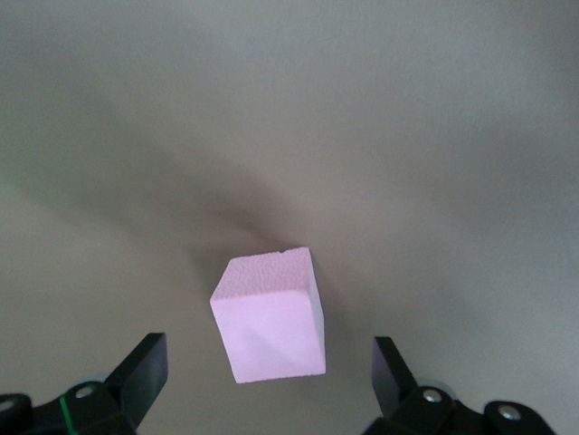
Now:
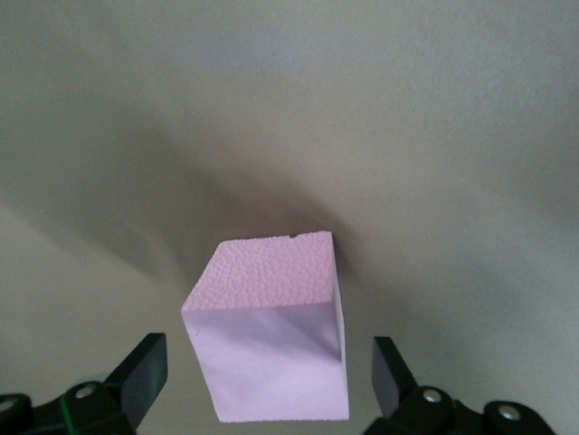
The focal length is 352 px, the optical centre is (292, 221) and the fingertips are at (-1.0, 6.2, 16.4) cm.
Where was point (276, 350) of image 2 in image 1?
[273, 325]
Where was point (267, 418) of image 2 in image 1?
[269, 377]
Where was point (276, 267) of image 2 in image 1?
[270, 271]
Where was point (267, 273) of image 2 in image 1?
[264, 275]
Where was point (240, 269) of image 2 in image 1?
[246, 274]
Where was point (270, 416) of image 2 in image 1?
[271, 375]
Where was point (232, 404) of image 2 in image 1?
[245, 368]
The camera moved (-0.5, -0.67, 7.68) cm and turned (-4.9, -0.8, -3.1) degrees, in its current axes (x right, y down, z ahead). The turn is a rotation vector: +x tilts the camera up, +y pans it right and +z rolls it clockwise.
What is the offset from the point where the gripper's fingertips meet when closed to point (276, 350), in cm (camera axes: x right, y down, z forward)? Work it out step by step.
Match in image 1: (273, 325)
Lens distortion: small
Corrected for the turn = (273, 325) rotated by (4.9, 0.8, 3.1) degrees = (274, 292)
Disparity in y = 292 - 350 = -58 px
Pixels from centre = 292 - 221 = 71 px
Depth = (focal length × move down - pixels from centre × move ahead) / disparity = (352 × (-0.67) - 71 × 7.68) / (-58) = (-235.84 - 545.28) / (-58) = -781.12 / (-58) = 13.5 cm
Right of the camera = (x - centre x) × depth / focal length = (276 - 292) × 13.5 / 352 = -0.6 cm
Down from the camera = (y - centre y) × depth / focal length = (350 - 221) × 13.5 / 352 = 4.9 cm
Offset = (right, down, depth) - fingertips = (-0.6, 4.9, 13.5) - (-1.0, 6.2, 16.4) = (0.4, -1.3, -2.9) cm
Would the fingertips close on that exact spot? maybe
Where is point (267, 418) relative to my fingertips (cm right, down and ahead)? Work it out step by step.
Match in image 1: (269, 377)
Lens distortion: small
Corrected for the turn = (269, 377) rotated by (4.9, 0.8, 3.1) degrees = (267, 341)
Disparity in y = 341 - 418 = -77 px
Pixels from centre = 341 - 221 = 120 px
Depth = (focal length × move down - pixels from centre × move ahead) / disparity = (352 × (-0.67) - 120 × 7.68) / (-77) = (-235.84 - 921.6) / (-77) = -1157.44 / (-77) = 15.0 cm
Right of the camera = (x - centre x) × depth / focal length = (267 - 292) × 15.0 / 352 = -1.1 cm
Down from the camera = (y - centre y) × depth / focal length = (418 - 221) × 15.0 / 352 = 8.4 cm
Offset = (right, down, depth) - fingertips = (-1.1, 8.4, 15.0) - (-1.0, 6.2, 16.4) = (-0.1, 2.2, -1.4) cm
Would the fingertips close on that exact spot? no
